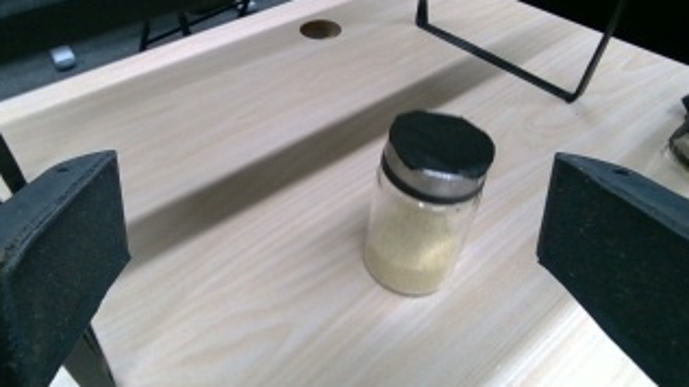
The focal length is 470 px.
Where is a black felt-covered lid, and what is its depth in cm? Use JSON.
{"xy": [440, 151], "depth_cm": 24.1}
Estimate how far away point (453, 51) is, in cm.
52.3
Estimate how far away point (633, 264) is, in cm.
6.9
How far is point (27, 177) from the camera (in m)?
0.386
